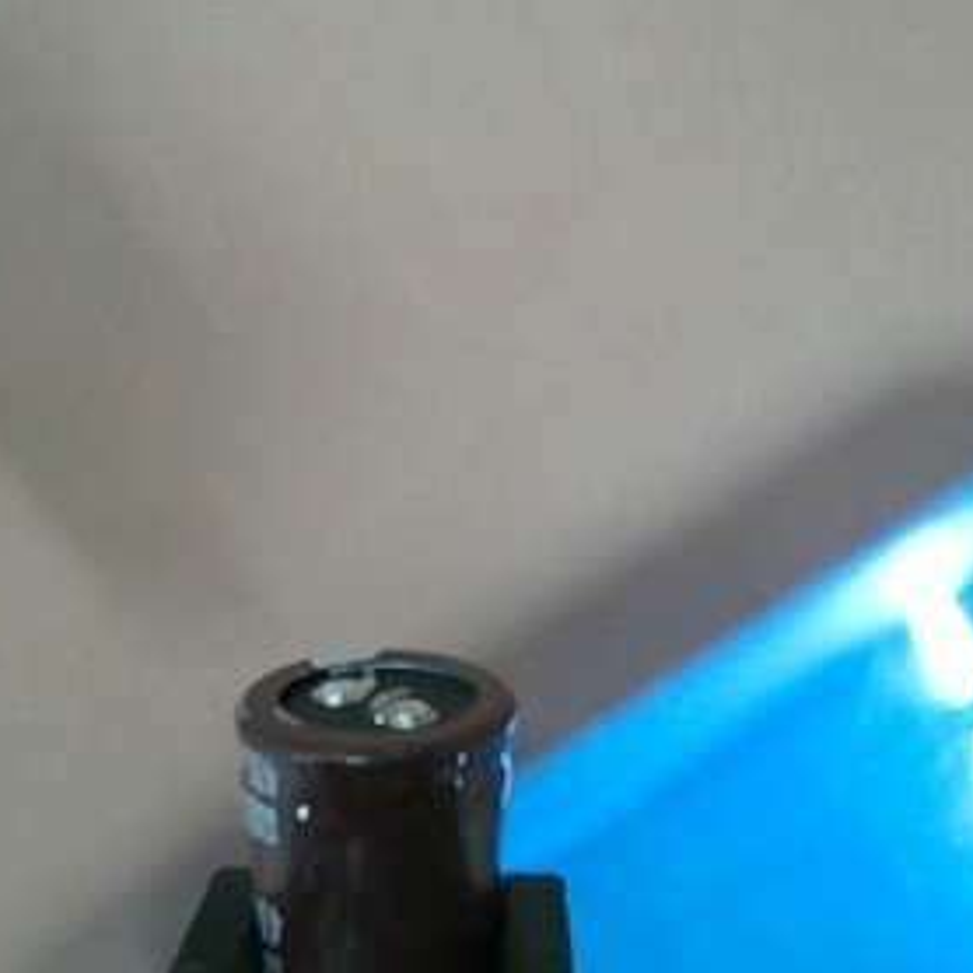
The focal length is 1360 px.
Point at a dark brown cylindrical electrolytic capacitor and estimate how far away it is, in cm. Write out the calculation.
Position in the image: (376, 754)
Edges: (264, 959), (495, 959)
Span in the image = 495 - 264 = 231 px
Physical span ≈ 2.4 cm
Distance = focal length * physical span / span in the image = 1360 * 2.4 / 231 = 14.1 cm
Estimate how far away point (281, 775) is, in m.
0.136
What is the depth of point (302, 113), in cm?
24.1
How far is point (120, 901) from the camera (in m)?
0.278
